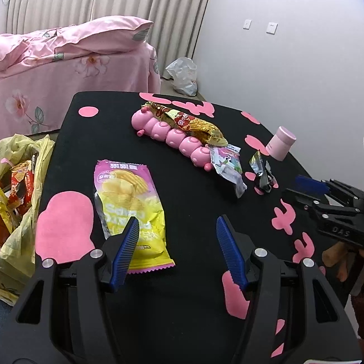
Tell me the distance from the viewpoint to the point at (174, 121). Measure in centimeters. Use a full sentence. The z-distance from the camera to the point at (174, 121) is 23.6cm.
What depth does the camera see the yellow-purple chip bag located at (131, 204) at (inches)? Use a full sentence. Measured from the camera, the yellow-purple chip bag located at (131, 204) is 5.8in away.
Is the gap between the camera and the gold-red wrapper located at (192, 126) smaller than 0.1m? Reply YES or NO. NO
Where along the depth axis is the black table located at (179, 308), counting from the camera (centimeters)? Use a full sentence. The camera sees the black table located at (179, 308) at a depth of 11.0cm.
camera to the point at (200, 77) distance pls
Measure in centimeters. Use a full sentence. The range from the camera to the point at (200, 77) is 170.3cm.
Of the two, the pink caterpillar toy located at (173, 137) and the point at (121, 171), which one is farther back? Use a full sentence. Comparing how far the pink caterpillar toy located at (173, 137) and the point at (121, 171) are from the camera, the farther is the pink caterpillar toy located at (173, 137).
